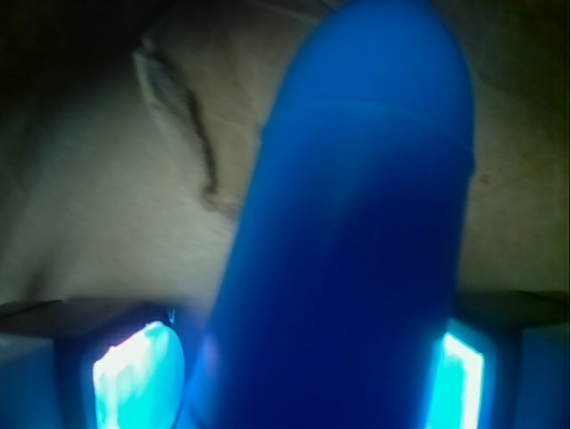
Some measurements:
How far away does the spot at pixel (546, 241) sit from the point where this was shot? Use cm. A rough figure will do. Depth: 6 cm.
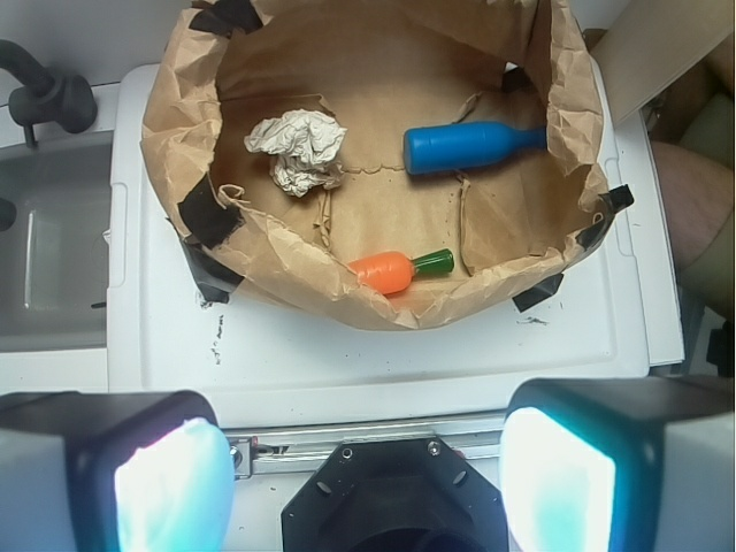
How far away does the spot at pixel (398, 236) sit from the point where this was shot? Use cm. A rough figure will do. Depth: 29 cm.
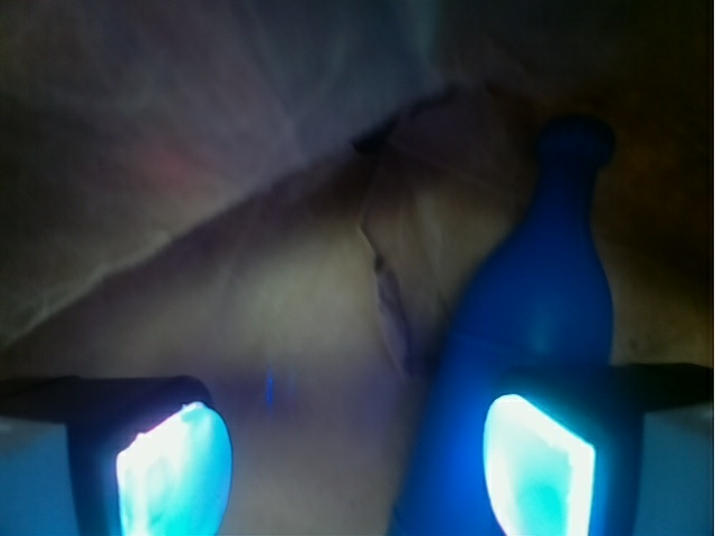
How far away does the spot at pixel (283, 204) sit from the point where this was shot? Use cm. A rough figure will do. Depth: 10 cm.
